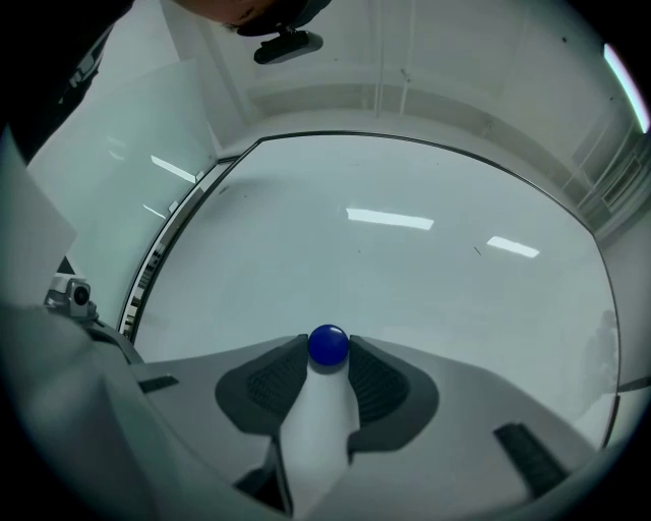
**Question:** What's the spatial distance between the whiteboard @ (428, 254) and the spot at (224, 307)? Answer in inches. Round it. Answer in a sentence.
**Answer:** The distance separating the whiteboard @ (428, 254) and the spot at (224, 307) is roughly 8 inches.

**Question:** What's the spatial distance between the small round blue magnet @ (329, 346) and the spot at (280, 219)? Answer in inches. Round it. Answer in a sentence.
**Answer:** The distance separating the small round blue magnet @ (329, 346) and the spot at (280, 219) is roughly 6 inches.

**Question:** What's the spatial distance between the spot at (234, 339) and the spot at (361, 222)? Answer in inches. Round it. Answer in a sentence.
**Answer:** The distance separating the spot at (234, 339) and the spot at (361, 222) is roughly 7 inches.

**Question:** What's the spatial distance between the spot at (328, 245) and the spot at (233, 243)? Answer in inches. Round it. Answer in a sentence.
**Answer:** The distance separating the spot at (328, 245) and the spot at (233, 243) is roughly 5 inches.

